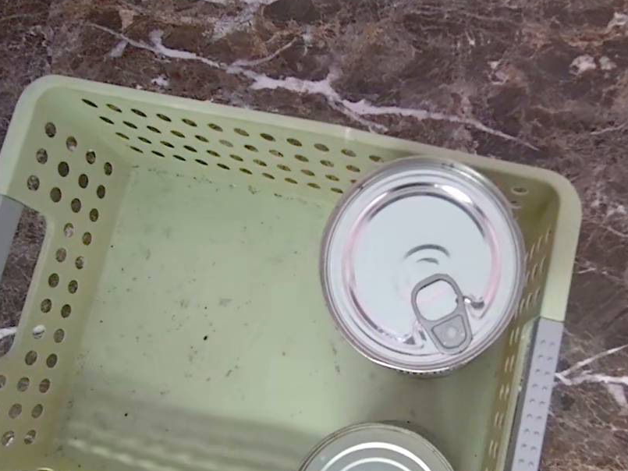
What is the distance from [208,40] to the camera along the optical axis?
0.41 m

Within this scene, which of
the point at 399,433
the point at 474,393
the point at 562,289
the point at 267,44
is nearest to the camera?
the point at 399,433

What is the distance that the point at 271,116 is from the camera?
0.28m

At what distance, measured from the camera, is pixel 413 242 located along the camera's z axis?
22.1 cm

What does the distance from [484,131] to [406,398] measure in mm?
169

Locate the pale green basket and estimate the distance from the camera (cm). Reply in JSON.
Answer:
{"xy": [198, 311], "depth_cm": 35.3}

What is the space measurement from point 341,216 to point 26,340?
20.8 cm

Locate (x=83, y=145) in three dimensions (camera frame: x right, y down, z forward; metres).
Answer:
(-0.134, -0.046, 0.351)

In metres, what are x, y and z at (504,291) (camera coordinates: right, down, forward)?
(0.079, 0.021, 0.206)

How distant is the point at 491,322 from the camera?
0.20m

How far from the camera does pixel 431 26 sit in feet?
1.23

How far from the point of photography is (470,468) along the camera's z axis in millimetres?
285

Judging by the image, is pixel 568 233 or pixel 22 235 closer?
pixel 568 233

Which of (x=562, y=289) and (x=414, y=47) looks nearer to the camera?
(x=562, y=289)

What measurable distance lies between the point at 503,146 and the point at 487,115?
23 mm

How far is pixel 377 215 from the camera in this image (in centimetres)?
22.7

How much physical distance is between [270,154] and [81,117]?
0.370ft

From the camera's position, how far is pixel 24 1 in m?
0.46
